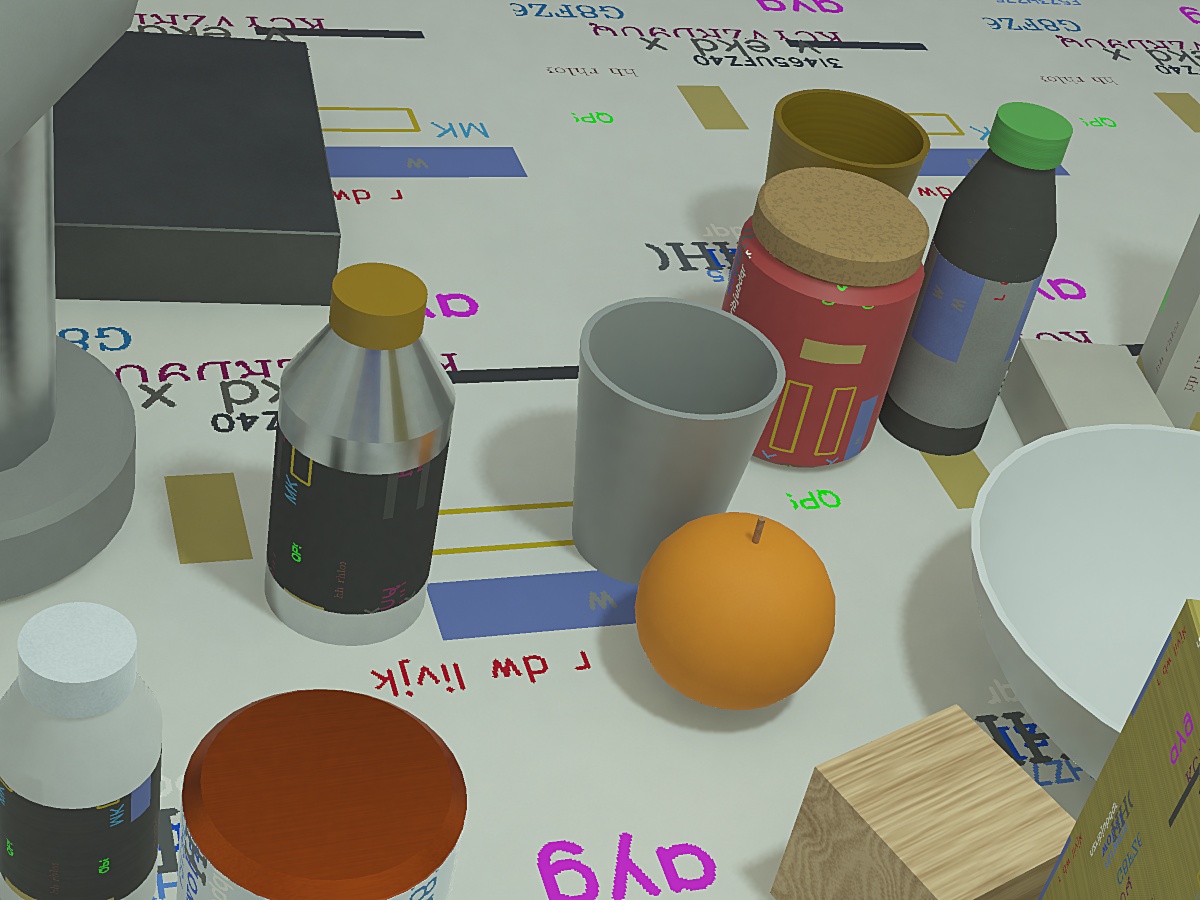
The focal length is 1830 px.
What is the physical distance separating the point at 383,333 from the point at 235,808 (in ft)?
0.639

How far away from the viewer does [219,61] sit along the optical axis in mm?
870

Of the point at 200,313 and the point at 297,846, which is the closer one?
the point at 297,846

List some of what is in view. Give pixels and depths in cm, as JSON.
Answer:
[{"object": "jar", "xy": [828, 304], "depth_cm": 70.1}]

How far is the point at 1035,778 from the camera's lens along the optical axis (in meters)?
0.638

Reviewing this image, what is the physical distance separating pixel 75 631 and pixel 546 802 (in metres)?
0.177

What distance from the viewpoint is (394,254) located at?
83.2cm

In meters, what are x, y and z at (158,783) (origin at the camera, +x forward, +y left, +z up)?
(0.509, 0.123, -0.093)

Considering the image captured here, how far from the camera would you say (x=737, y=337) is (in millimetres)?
675

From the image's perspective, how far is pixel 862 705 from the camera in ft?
2.140

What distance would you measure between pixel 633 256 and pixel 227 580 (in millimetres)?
298

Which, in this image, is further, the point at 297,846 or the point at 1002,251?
the point at 1002,251

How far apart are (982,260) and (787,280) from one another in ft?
0.269

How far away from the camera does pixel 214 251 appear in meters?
0.761

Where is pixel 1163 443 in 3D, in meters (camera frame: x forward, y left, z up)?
(0.709, -0.218, 0.003)

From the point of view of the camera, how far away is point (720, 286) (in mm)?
858

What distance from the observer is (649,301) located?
67.4 cm

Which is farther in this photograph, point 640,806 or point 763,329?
point 763,329
